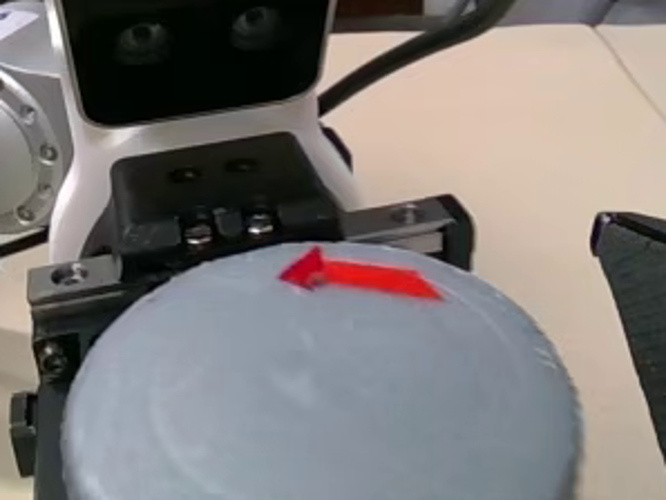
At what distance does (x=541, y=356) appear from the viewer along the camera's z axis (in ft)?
0.301

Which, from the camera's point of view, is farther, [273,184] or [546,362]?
[273,184]

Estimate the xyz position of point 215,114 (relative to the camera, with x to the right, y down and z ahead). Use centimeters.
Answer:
(-2.1, -2.5, 15.6)

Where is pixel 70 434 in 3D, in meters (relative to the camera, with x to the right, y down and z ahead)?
(-0.024, 0.017, 0.080)

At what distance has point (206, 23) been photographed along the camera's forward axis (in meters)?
0.135

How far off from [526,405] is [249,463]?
2.7 centimetres

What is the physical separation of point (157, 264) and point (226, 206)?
0.015 meters

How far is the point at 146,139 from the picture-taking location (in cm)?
15.7

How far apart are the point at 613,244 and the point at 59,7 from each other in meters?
0.084

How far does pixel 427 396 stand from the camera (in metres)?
0.082

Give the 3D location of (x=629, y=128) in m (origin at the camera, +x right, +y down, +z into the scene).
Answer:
(0.180, -0.077, 0.560)

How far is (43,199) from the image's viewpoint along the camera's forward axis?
0.828 ft

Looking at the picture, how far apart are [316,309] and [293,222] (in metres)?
0.054

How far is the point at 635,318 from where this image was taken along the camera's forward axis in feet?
0.328

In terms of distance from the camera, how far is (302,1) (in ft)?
0.446

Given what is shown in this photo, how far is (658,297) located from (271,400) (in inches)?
1.70

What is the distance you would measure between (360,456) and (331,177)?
101mm

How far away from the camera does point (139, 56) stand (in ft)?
0.453

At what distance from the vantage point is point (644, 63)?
639 millimetres
